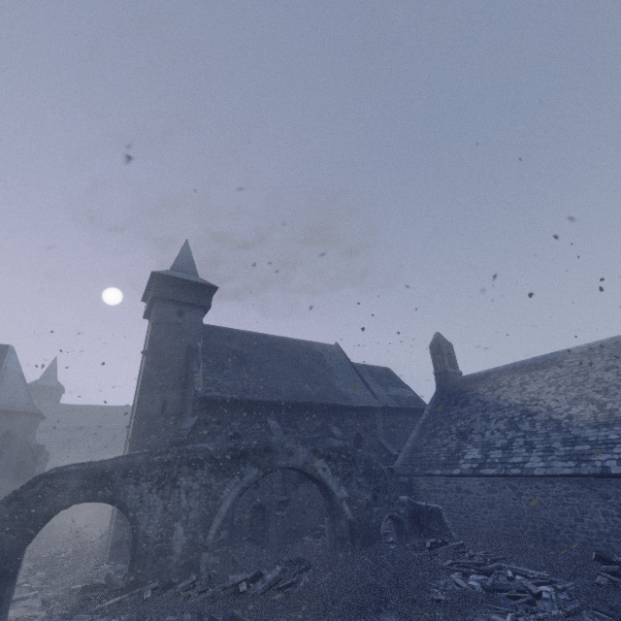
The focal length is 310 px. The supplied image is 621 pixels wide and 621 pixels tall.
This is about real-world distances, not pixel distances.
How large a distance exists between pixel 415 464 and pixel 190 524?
44.2 feet

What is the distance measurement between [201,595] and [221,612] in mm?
1400

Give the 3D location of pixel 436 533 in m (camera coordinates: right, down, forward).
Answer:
(5.72, 10.13, 14.12)

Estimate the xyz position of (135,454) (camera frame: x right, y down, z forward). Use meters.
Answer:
(-6.30, 5.18, 11.17)

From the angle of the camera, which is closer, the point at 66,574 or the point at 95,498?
the point at 95,498

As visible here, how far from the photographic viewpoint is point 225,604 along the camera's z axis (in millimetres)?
8734

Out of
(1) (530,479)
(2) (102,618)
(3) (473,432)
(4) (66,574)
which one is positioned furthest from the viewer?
(3) (473,432)

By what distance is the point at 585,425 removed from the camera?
13680 millimetres

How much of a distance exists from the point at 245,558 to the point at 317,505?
561 centimetres

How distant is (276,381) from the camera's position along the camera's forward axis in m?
20.3

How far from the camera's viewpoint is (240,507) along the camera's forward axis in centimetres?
1553

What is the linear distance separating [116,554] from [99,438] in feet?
85.7

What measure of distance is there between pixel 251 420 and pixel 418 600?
36.6ft

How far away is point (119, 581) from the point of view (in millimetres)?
10758

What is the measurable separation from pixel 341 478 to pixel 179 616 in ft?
25.5

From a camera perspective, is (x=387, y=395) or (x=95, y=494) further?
(x=387, y=395)

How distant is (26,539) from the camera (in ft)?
29.7

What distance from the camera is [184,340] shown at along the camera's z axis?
65.4 ft

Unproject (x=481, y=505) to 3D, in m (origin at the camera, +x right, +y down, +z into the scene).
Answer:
(8.32, 9.45, 15.08)

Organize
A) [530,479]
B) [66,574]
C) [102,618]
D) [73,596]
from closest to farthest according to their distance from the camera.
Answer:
[102,618] < [73,596] < [66,574] < [530,479]

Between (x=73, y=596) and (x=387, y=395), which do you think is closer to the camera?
(x=73, y=596)

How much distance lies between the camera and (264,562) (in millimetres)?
12172

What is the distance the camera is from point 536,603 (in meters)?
8.29
